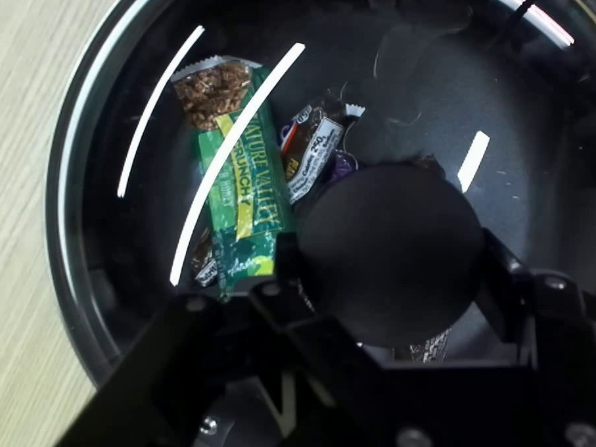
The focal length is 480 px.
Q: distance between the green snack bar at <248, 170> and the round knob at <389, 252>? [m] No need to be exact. 0.10
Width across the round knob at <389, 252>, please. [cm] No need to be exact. 5
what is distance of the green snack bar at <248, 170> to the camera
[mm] 232
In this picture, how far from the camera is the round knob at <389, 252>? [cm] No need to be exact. 15
